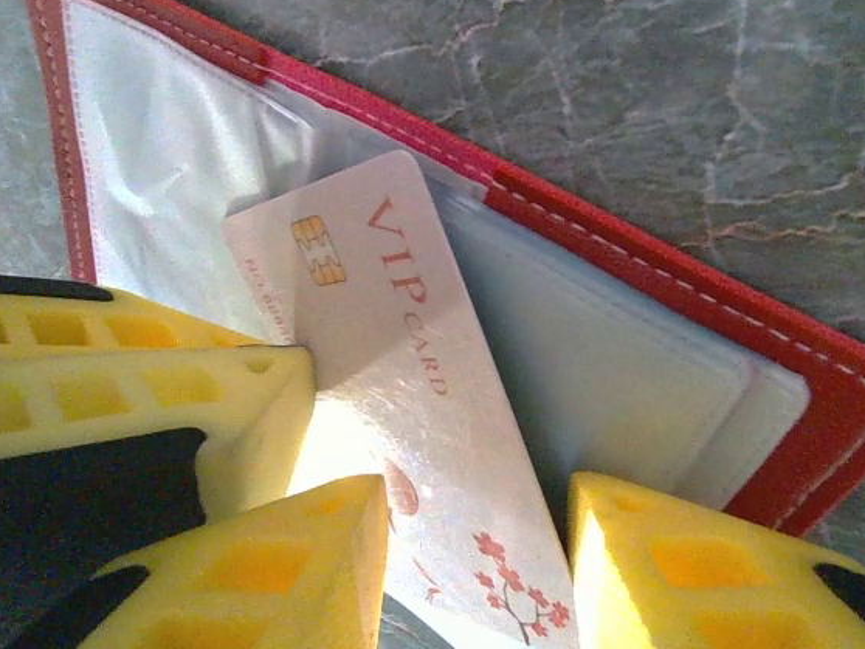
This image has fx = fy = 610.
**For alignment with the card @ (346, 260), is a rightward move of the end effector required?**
nope

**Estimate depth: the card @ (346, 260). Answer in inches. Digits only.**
3.8

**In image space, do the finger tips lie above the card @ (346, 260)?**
nope

